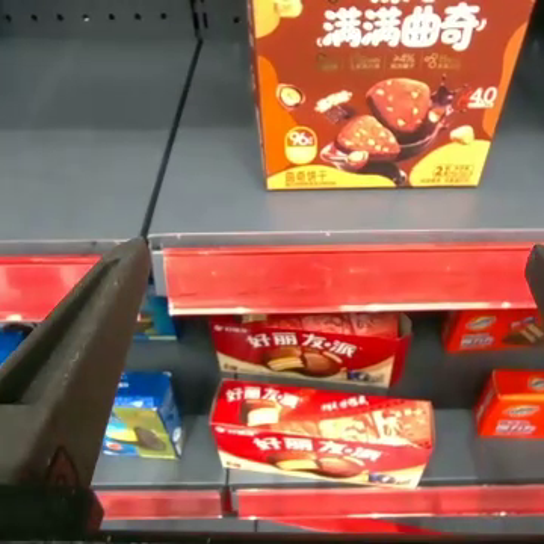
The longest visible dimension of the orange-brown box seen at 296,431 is 234mm.
